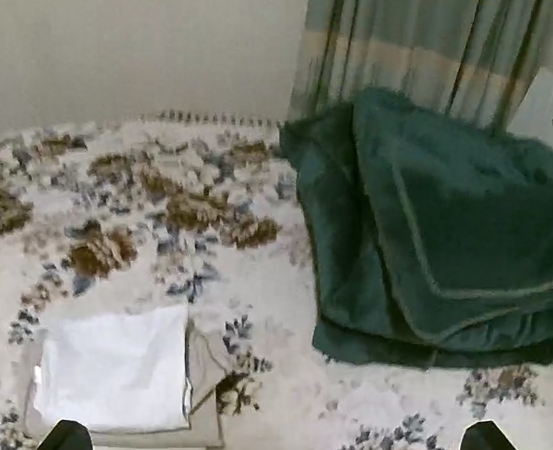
**Question:** Measure the straight-line distance from the spot at pixel (15,428) to the spot at pixel (548,77). (in centimetres)
**Answer:** 168.9 centimetres

**Question:** How far off is the spot at pixel (137,19) from whoever took this picture? (in centimetres)
**Answer:** 129.9 centimetres

**Question:** hey which is further back, the spot at pixel (386,182) or the spot at pixel (206,232)
**Answer:** the spot at pixel (206,232)

**Question:** How far is the spot at pixel (449,417) from me, looking through this camera? (in centimetres)
**Answer:** 66.6 centimetres

**Question:** How far away from the viewer does the spot at pixel (15,428) sit? (in centimetres)
**Answer:** 52.5 centimetres

